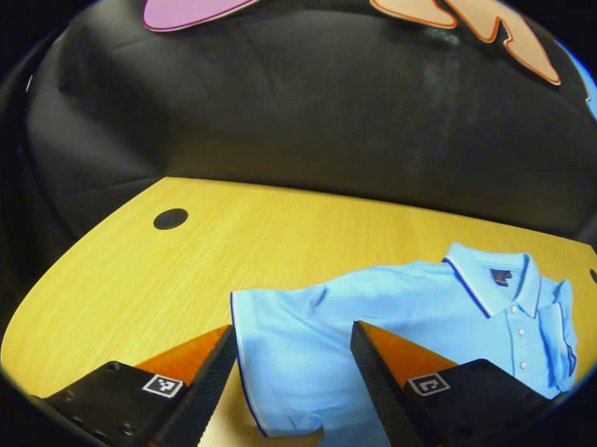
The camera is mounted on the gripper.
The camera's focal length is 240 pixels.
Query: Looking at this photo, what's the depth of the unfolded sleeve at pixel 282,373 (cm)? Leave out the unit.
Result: 13.5
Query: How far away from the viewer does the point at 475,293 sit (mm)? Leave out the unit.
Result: 185
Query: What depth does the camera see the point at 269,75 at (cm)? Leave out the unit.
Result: 23.3
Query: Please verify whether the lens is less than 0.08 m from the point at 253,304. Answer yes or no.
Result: no
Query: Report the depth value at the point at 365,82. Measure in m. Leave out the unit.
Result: 0.220
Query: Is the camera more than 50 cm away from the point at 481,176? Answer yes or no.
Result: no
